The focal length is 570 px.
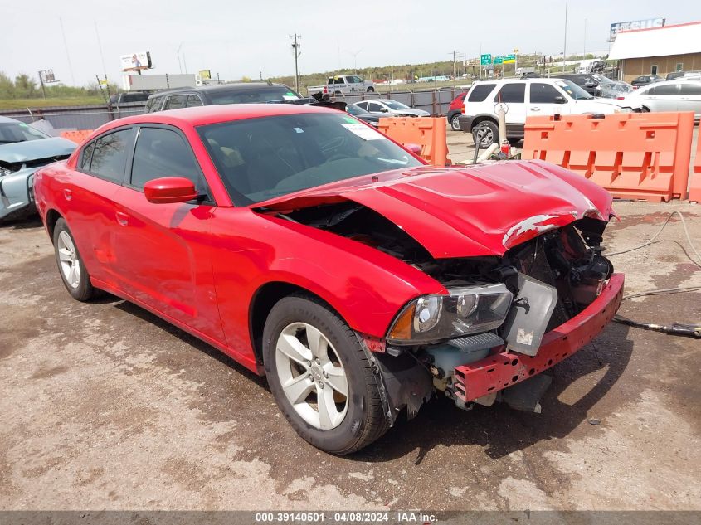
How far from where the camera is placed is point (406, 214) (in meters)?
2.59

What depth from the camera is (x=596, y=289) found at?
3268mm

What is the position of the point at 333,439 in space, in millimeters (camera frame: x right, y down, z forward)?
(-80, 853, 2734)

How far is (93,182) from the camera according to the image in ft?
14.4

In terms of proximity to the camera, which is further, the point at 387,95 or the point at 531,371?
the point at 387,95

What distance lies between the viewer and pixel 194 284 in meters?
3.40

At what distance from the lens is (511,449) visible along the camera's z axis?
2.79m

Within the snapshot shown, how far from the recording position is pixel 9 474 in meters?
2.86

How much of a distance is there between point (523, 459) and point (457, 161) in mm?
11387

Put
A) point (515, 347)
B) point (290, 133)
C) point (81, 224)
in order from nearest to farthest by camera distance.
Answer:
1. point (515, 347)
2. point (290, 133)
3. point (81, 224)

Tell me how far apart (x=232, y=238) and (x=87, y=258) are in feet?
7.46

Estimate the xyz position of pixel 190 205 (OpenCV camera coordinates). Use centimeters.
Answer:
(-95, -34, 336)

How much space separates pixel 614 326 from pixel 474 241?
7.18 ft

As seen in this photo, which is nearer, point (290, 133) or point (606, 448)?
point (606, 448)

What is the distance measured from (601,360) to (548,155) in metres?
5.57

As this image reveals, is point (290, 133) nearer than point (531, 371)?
No

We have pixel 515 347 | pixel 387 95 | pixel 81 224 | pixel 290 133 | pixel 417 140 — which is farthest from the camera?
pixel 387 95

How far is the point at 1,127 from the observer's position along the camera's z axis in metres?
9.79

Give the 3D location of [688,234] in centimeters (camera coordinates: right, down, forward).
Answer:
(360, -30, 607)

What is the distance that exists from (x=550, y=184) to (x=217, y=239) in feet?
6.13

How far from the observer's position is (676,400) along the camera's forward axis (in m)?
3.14

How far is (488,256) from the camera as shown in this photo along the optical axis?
278 centimetres

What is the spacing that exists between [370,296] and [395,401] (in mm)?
480
